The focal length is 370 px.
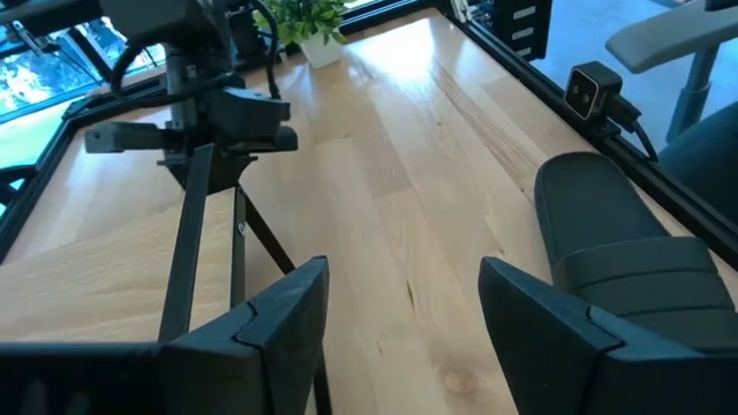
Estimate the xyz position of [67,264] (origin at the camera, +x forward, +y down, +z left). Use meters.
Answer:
(0.200, 0.030, 0.166)

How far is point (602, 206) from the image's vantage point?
0.31 meters

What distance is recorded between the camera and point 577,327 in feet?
0.21

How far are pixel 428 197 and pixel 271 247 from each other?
7.08 inches

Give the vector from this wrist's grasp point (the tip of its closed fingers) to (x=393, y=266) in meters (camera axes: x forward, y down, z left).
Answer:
(0.232, 0.033, -0.010)

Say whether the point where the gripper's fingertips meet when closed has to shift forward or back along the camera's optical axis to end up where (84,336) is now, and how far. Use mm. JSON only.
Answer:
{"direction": "forward", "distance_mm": 54}

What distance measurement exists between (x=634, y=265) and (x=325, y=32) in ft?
1.78

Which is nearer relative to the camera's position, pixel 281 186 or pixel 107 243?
pixel 107 243

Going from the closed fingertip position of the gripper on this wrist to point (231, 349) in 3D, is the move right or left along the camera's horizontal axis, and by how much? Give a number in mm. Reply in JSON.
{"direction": "left", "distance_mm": 32}

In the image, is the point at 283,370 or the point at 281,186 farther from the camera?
the point at 281,186

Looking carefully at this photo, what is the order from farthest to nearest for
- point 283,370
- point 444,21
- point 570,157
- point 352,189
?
point 444,21
point 352,189
point 570,157
point 283,370

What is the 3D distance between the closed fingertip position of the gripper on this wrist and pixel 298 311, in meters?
0.04

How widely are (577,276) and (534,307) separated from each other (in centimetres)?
19.9

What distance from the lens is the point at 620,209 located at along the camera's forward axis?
30.2 cm

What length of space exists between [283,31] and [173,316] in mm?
565

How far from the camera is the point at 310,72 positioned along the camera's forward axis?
66.6 cm

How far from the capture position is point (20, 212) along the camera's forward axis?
537 mm

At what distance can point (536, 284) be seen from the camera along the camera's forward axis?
3.30 inches

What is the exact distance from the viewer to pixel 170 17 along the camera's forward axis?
254 mm

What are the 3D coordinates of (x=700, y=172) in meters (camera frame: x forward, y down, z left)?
(0.349, -0.036, -0.311)

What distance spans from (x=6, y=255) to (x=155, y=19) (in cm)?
44.1

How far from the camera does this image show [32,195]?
57.0cm

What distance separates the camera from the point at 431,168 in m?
0.42

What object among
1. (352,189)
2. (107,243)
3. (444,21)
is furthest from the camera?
(444,21)

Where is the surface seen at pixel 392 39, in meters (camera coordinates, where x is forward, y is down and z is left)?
(0.688, -0.315, -0.038)

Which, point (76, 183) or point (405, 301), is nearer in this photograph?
point (405, 301)

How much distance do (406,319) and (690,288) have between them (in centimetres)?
18.6
